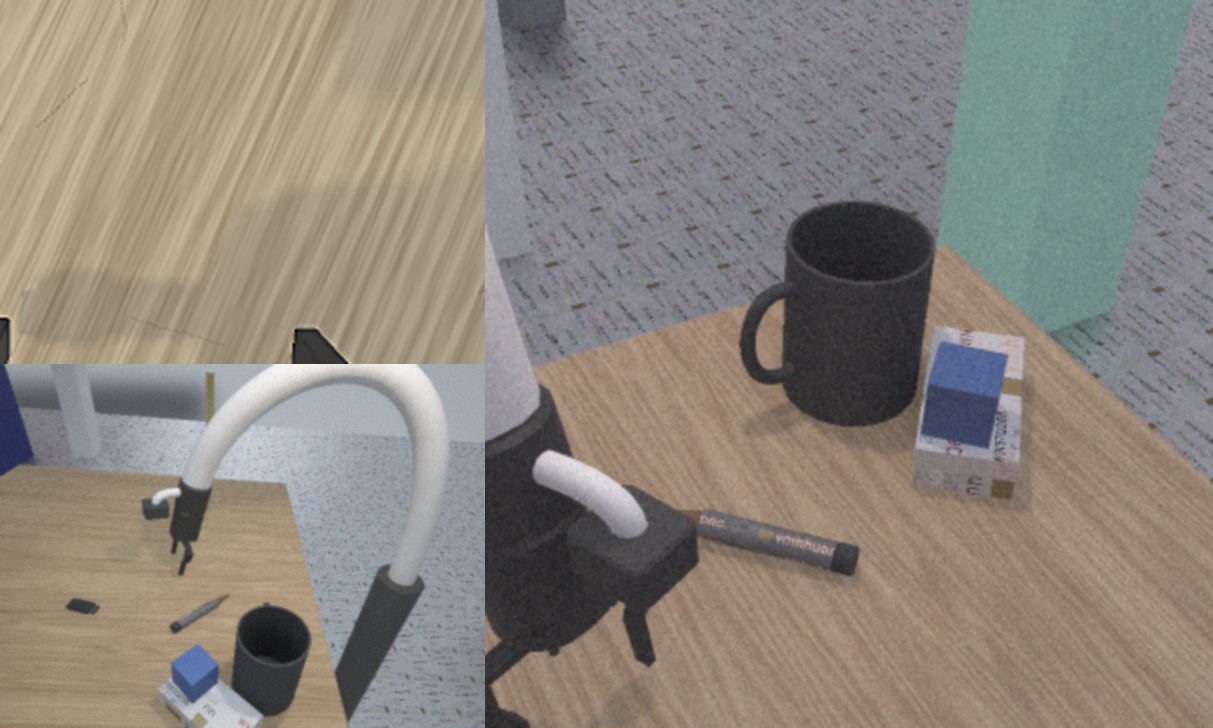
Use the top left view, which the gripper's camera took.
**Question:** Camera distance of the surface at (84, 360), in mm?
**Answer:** About 123 mm

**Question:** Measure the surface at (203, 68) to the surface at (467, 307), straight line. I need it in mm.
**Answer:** About 91 mm

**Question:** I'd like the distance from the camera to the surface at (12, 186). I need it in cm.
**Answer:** About 12.0 cm

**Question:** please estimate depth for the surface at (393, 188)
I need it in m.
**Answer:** About 0.144 m

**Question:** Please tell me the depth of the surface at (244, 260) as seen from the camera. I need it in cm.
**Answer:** About 13.4 cm

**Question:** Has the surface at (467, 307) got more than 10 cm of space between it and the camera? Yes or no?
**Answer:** Yes

